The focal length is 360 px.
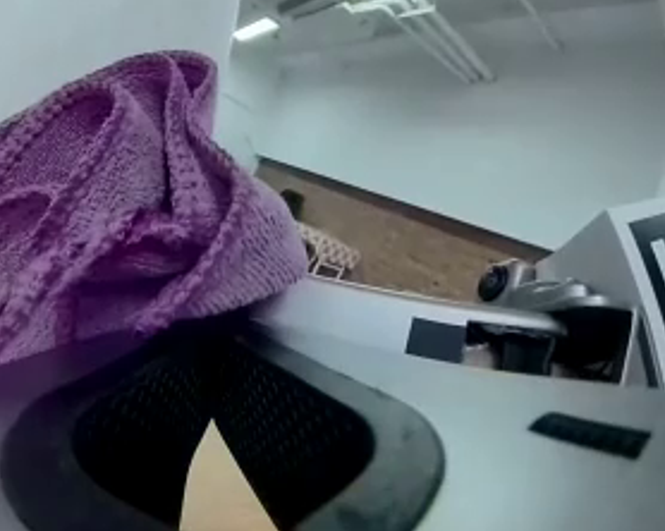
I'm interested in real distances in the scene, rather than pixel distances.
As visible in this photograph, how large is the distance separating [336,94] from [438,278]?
2994mm

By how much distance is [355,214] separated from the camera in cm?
449.5

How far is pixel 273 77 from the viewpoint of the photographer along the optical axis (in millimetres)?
5779

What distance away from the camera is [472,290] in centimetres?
340.8

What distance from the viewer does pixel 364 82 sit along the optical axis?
4569mm

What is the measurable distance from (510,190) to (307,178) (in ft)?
9.259

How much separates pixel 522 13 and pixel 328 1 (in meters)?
1.758

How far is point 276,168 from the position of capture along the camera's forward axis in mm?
5792

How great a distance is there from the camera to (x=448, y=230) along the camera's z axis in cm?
363.2

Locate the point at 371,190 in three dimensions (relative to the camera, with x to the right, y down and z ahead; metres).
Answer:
(0.480, -0.857, 4.330)

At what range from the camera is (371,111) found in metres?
4.435

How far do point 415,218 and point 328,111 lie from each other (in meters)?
2.213

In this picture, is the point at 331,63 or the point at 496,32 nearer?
the point at 496,32

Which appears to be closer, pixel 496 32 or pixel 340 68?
pixel 496 32

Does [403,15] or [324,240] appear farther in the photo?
[324,240]

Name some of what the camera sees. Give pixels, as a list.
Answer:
- cloth (94, 216)

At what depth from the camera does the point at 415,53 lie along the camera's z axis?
4004 millimetres

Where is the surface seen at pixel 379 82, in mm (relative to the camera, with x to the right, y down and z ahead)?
(714, -2283, 4394)
